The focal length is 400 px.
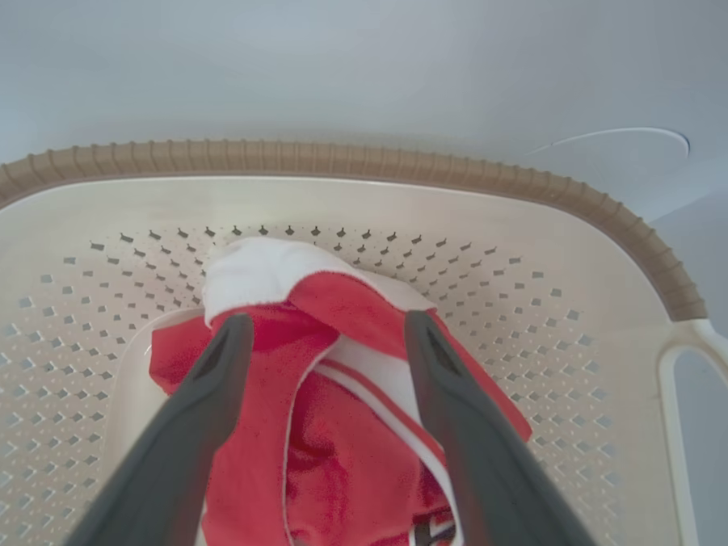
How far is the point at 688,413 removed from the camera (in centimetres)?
40.8

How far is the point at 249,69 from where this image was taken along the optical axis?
170 mm

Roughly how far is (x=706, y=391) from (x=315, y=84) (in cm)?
49.2

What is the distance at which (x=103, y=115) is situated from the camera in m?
0.184

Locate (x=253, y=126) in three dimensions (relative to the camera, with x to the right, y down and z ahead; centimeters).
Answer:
(-5.9, -7.8, 20.8)

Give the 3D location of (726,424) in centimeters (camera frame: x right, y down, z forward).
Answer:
(37.5, 15.6, 41.6)

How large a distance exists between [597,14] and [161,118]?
199 mm

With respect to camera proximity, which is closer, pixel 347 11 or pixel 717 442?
pixel 347 11

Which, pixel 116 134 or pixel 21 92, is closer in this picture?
pixel 21 92

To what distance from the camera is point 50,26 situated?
13.4 centimetres

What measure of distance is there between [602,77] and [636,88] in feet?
0.081

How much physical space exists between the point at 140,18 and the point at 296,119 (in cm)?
8.4

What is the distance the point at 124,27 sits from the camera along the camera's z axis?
141 millimetres

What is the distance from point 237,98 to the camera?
186 mm

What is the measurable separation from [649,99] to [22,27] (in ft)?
0.963

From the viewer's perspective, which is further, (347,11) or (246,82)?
(246,82)

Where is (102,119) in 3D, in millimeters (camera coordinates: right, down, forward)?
(-131, -77, 187)

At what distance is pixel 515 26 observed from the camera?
0.166 meters

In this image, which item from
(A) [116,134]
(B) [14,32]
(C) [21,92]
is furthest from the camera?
(A) [116,134]

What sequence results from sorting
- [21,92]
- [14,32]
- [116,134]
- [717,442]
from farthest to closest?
[717,442] > [116,134] > [21,92] > [14,32]

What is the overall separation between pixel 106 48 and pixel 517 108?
0.198 metres

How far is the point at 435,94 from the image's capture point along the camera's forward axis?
0.201 meters

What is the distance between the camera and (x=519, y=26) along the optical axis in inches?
6.52
